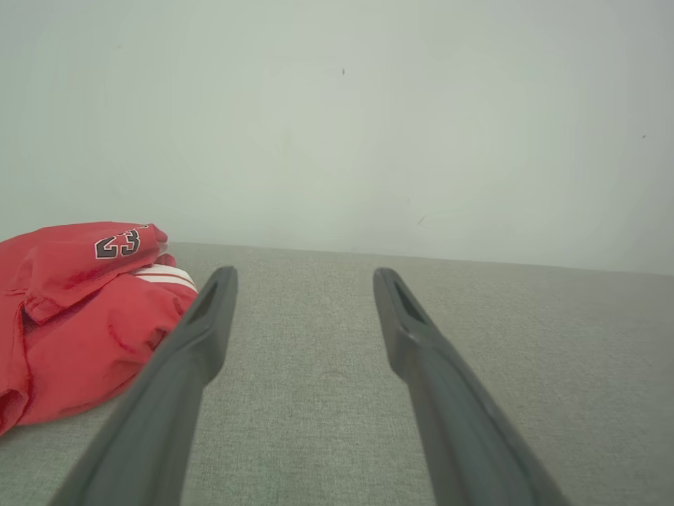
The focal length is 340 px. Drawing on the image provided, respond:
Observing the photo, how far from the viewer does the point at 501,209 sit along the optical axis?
0.705m

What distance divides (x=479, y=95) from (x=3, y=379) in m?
0.717

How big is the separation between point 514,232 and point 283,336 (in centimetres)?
59.4

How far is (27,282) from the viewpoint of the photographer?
23.5cm

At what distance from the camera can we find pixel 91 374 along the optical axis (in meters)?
0.200

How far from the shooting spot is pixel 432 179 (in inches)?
26.12

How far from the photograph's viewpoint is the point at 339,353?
297mm

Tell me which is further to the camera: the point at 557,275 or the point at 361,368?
the point at 557,275

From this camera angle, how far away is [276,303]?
0.353 metres

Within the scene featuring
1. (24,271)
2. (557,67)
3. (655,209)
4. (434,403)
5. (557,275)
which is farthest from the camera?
(655,209)

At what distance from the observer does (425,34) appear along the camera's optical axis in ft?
1.866

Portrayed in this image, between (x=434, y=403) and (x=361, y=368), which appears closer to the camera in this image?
(x=434, y=403)

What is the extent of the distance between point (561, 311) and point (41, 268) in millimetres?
518

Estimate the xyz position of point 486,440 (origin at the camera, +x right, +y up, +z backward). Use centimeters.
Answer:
(2.7, -3.4, -6.3)

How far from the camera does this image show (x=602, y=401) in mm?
295

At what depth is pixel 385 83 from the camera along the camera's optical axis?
0.589 meters

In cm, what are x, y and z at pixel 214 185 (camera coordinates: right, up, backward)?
(-22.8, 12.7, -61.3)

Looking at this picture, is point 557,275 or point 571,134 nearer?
point 557,275

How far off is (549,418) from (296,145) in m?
0.519

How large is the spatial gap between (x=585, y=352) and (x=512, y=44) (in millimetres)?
500

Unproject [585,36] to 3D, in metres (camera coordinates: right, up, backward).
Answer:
(0.406, 0.354, -0.601)

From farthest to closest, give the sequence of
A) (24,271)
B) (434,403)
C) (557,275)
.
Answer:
(557,275) > (24,271) > (434,403)

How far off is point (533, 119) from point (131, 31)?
69.4 cm
